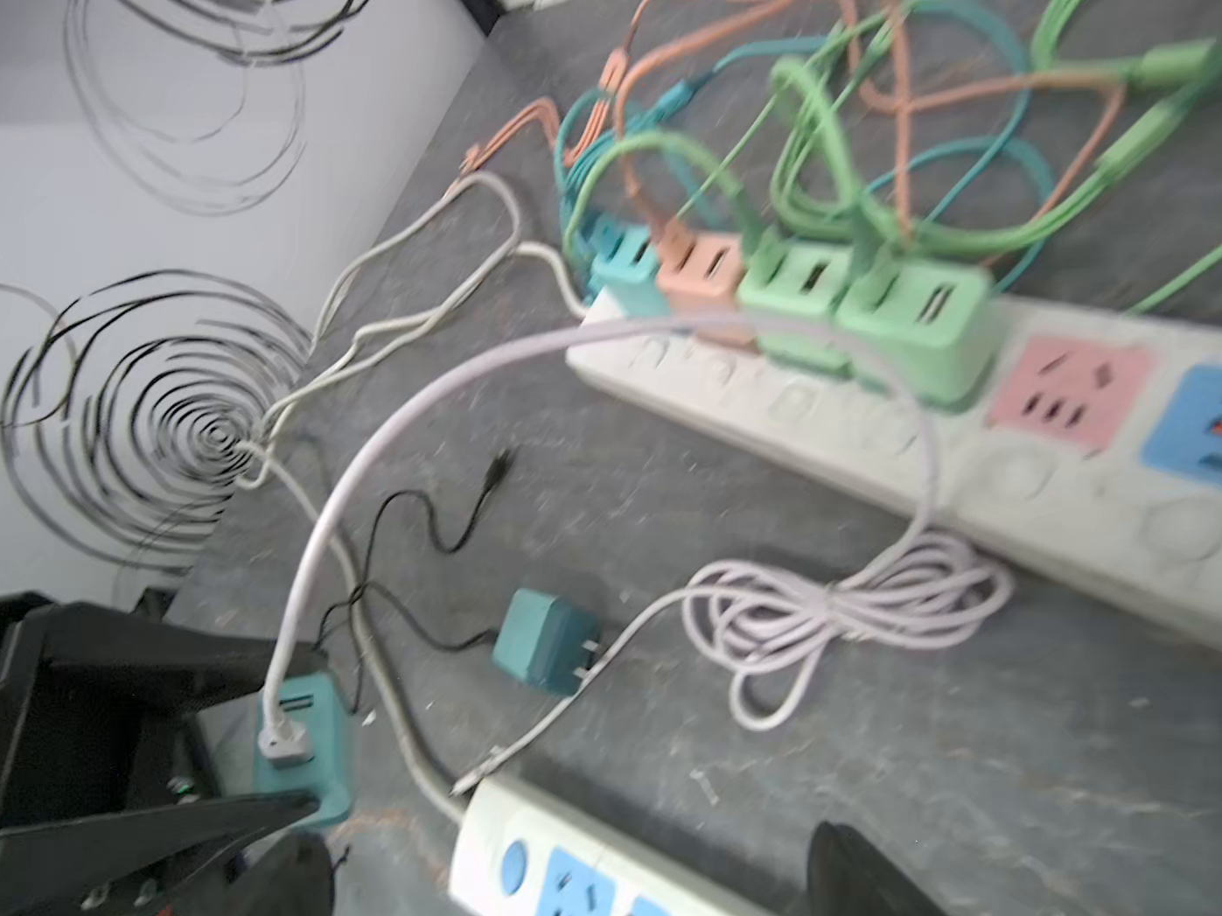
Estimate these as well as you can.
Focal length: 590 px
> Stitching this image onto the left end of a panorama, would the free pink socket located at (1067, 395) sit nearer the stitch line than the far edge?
yes
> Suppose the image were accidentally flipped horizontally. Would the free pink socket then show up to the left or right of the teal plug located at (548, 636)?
left
